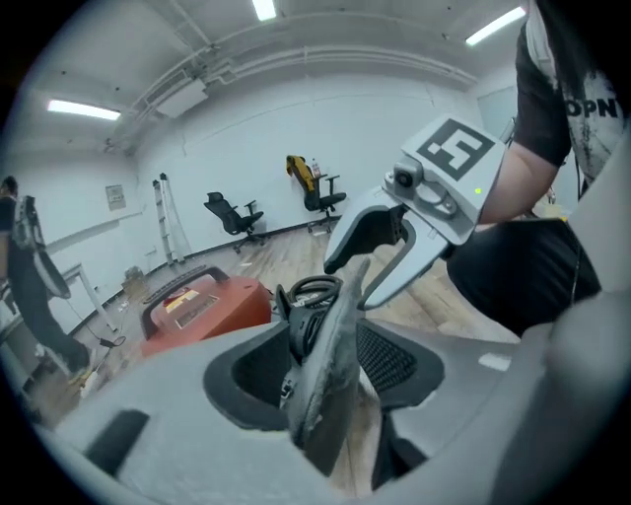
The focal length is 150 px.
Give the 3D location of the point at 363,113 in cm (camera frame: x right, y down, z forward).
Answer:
(74.6, -241.3, 203.9)

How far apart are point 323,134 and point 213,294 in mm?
2837

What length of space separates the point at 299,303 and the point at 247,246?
2.112 meters

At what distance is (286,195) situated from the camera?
8.157 ft

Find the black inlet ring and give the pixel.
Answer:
(314, 293)

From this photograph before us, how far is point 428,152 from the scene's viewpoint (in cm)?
9.9

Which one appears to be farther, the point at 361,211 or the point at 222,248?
the point at 222,248

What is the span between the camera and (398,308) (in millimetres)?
609

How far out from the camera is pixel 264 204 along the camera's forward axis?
251.0 centimetres

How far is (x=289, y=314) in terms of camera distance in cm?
17.6

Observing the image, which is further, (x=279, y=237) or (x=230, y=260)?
(x=279, y=237)

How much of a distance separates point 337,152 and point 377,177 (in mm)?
828

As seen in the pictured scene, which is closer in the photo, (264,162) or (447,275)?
(447,275)

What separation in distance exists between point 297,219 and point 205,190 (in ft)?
6.217

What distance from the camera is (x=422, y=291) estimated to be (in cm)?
65.7

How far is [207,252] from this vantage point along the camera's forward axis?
8.916 feet

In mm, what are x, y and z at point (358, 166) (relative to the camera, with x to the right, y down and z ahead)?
(654, -1474, 2376)

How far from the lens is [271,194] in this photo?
8.081ft
